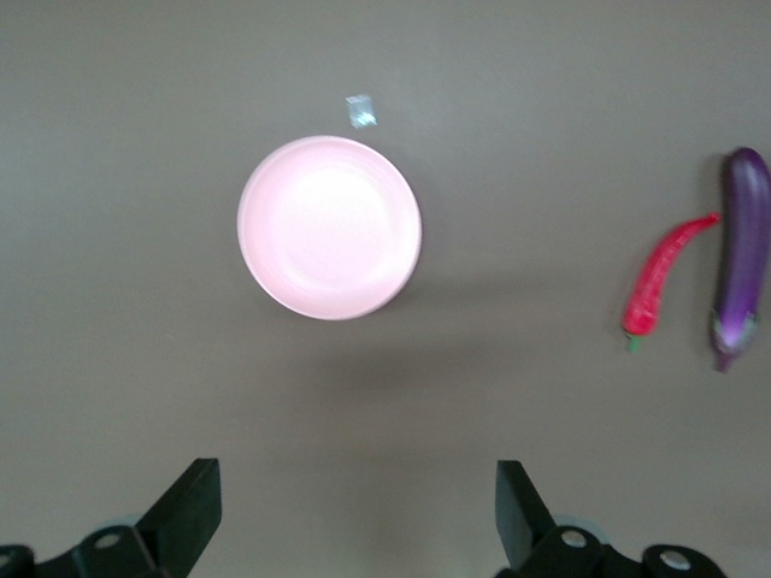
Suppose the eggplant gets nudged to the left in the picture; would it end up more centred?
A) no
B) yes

B) yes

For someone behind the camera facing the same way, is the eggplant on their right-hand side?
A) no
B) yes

B) yes

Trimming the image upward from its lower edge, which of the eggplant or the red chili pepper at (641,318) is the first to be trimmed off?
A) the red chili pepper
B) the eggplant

A) the red chili pepper

